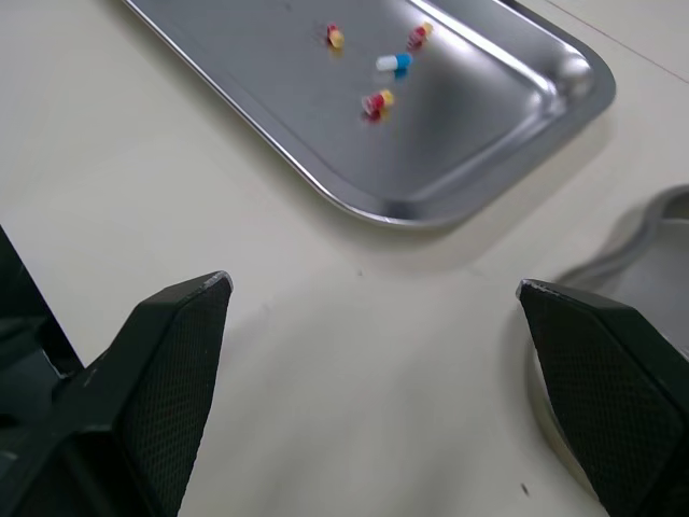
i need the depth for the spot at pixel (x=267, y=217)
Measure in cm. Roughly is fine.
19 centimeters
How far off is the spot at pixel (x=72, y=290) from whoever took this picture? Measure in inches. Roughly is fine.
6 inches
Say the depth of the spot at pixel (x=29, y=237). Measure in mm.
169 millimeters
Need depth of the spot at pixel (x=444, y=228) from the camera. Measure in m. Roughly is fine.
0.19 meters
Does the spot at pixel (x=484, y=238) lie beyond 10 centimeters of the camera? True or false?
true
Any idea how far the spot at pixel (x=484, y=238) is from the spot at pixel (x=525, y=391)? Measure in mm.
68 millimeters
